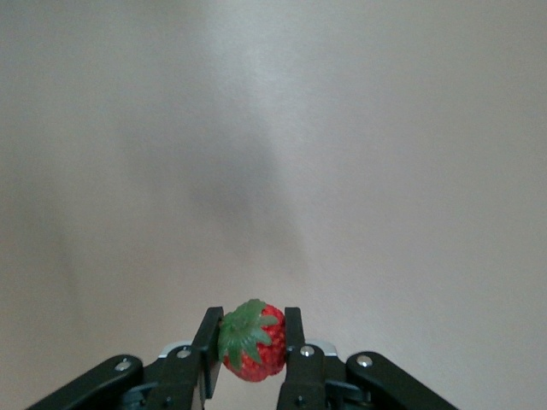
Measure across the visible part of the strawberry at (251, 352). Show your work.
Actual span ≈ 3.4 cm
Edge pixels: (251, 299), (251, 382)
Apparent span = 382 − 299 = 83 px
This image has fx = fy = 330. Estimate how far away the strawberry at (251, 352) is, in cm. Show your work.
Distance from the camera = focal length × actual span / apparent span = 330 × 3.4 / 83 = 13.5 cm
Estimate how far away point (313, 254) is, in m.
0.274
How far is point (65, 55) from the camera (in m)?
0.311
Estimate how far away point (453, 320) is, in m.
0.261
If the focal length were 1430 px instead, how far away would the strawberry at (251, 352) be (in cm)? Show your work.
Distance from the camera = focal length × actual span / apparent span = 1430 × 3.4 / 83 = 58.6 cm
